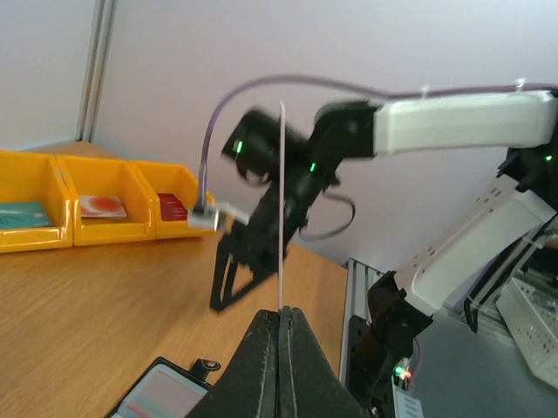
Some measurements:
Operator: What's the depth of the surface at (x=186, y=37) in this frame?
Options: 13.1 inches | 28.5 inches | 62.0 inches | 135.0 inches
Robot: 28.5 inches
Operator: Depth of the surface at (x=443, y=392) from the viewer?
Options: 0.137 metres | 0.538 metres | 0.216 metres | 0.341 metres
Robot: 0.538 metres
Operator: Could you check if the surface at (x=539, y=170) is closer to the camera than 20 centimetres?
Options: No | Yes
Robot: No
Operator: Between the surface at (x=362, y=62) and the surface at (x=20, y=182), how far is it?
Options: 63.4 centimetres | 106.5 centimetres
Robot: 63.4 centimetres
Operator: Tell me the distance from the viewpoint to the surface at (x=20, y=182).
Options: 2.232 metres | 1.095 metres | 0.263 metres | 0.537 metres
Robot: 0.537 metres
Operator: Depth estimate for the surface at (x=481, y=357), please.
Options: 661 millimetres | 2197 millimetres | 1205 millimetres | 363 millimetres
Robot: 661 millimetres
